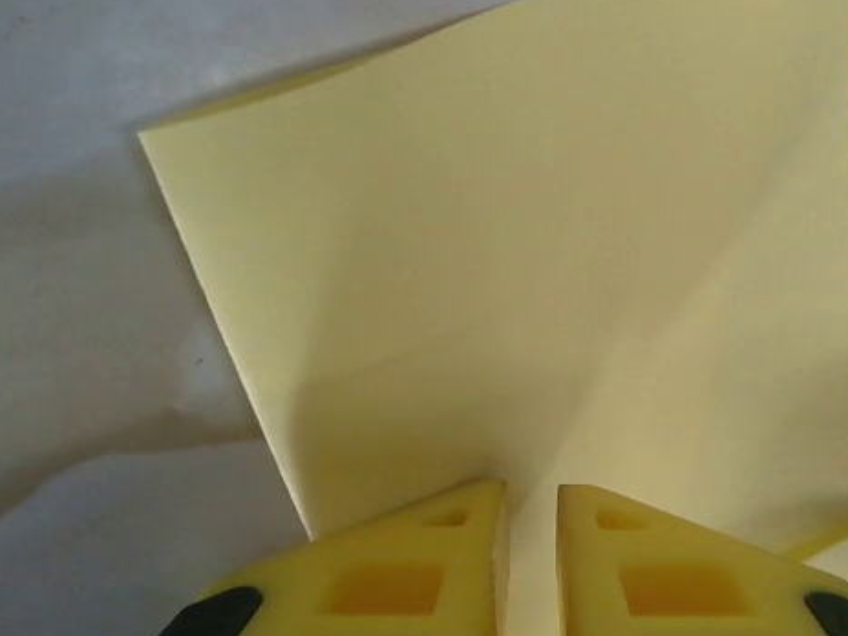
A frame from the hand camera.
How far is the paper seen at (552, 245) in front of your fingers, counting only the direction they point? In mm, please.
8 mm.
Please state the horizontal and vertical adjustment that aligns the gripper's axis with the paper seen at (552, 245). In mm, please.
Right by 2 mm, then up by 36 mm.
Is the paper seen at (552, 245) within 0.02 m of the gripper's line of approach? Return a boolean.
False
